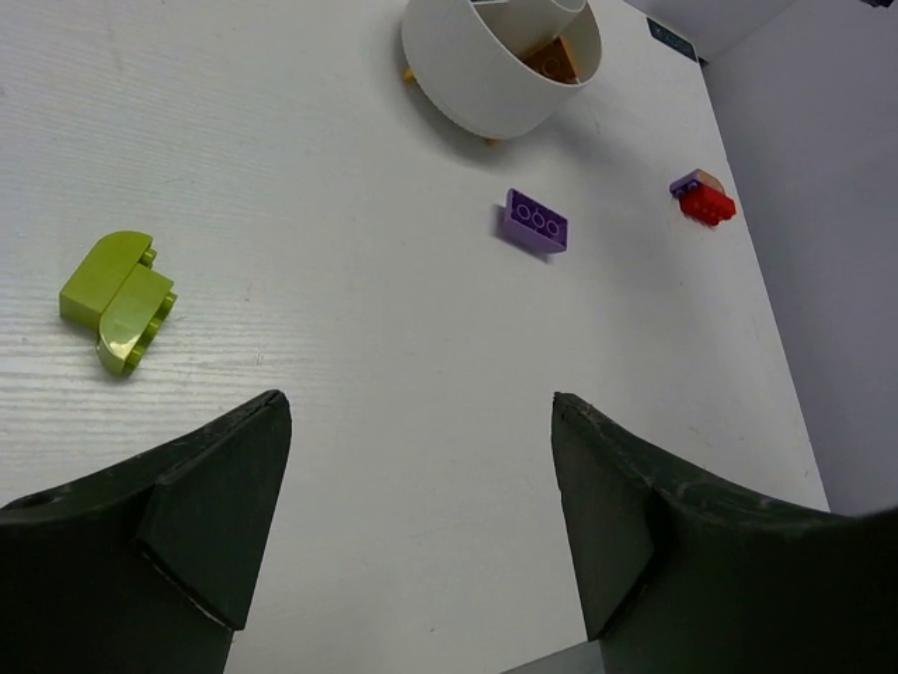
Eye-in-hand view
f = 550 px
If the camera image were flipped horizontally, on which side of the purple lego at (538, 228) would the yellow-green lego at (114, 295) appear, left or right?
Right

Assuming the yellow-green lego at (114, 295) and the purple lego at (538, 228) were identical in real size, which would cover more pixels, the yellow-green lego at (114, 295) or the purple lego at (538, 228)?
The yellow-green lego

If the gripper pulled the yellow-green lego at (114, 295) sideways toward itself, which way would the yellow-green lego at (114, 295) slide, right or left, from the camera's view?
Right

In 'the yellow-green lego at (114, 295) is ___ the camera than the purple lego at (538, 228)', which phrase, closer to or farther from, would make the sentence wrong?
Farther from

